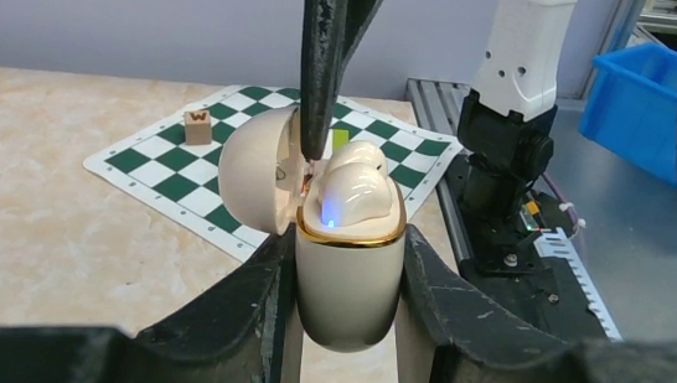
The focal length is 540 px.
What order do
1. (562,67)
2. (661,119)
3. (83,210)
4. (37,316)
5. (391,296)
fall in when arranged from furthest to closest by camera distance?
(562,67)
(661,119)
(83,210)
(37,316)
(391,296)

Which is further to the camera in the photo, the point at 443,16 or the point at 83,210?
the point at 443,16

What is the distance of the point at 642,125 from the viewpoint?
67.8 cm

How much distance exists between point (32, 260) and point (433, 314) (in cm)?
49.1

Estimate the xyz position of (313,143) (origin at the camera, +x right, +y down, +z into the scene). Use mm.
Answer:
(-6, -11, 124)

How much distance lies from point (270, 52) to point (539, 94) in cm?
45.3

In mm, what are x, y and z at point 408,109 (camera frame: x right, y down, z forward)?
(102, -119, 773)

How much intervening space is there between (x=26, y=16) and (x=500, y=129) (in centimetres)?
68.1

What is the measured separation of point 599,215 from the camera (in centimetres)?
62.0

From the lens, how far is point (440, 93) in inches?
32.26

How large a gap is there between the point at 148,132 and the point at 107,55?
224 mm

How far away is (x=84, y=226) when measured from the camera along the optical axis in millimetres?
521

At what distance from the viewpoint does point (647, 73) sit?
774 millimetres

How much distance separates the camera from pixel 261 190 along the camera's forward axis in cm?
11.7

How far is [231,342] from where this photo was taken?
69 millimetres

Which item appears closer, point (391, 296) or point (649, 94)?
point (391, 296)

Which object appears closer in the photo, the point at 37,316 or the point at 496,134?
the point at 37,316

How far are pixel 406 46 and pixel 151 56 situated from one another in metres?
0.39

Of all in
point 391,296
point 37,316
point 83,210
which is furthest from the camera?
point 83,210

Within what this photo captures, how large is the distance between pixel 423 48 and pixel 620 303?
1.533ft

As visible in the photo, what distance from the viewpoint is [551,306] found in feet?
1.63

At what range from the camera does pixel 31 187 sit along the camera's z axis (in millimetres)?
555

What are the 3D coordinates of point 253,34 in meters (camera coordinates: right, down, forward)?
(-0.125, -0.233, 0.782)
